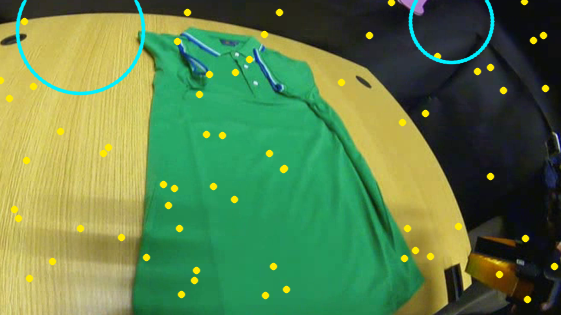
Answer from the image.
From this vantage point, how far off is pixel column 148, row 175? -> I'd estimate 232 mm.
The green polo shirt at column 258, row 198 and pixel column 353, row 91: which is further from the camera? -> Looks like pixel column 353, row 91.
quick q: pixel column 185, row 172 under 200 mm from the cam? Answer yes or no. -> No.
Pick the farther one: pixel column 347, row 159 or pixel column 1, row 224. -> It would be pixel column 347, row 159.
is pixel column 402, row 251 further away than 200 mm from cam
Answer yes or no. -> Yes.
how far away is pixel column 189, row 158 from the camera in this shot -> The camera is 265 mm from pixel column 189, row 158.
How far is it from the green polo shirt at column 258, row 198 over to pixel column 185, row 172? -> Roughly 78 mm in a straight line.
